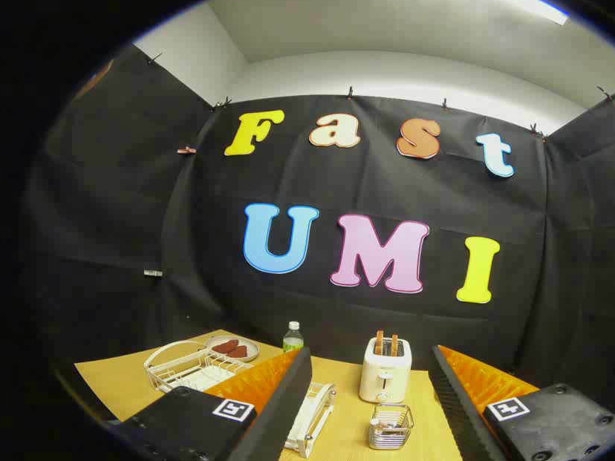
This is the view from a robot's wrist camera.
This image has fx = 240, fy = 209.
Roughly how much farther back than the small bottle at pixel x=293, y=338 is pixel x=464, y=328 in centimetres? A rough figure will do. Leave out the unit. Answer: 10
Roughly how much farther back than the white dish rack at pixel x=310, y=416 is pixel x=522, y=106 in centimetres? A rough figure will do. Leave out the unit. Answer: 51
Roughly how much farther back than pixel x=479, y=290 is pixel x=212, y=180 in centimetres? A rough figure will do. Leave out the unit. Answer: 39
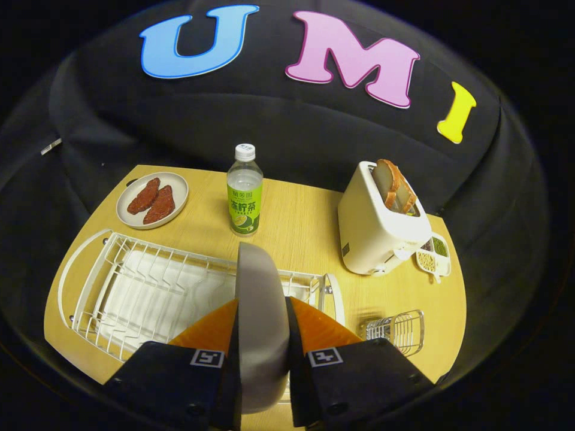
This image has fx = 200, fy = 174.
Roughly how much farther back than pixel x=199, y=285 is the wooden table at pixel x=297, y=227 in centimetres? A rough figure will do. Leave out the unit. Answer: 15
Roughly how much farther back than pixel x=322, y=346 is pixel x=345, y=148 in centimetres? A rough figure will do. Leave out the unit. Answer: 44
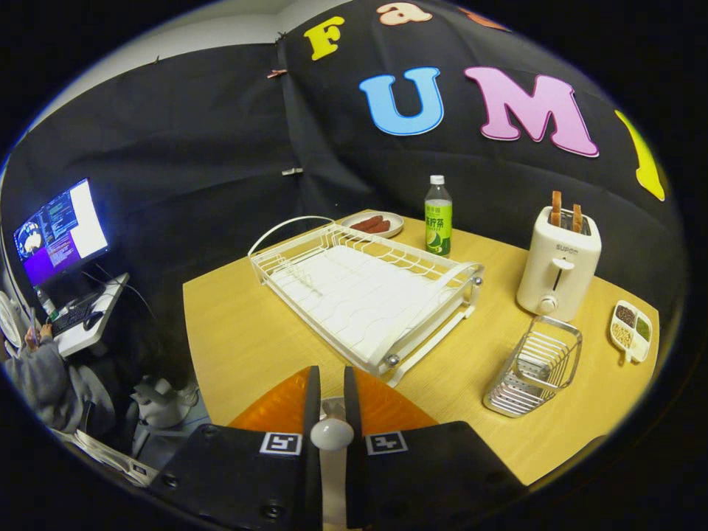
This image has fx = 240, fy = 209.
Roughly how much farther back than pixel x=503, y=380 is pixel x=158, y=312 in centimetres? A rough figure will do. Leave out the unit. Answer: 60
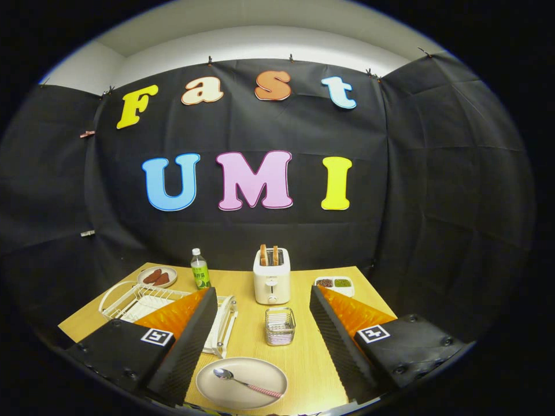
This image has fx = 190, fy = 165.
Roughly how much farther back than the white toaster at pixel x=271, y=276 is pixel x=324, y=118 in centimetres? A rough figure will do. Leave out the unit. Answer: 31
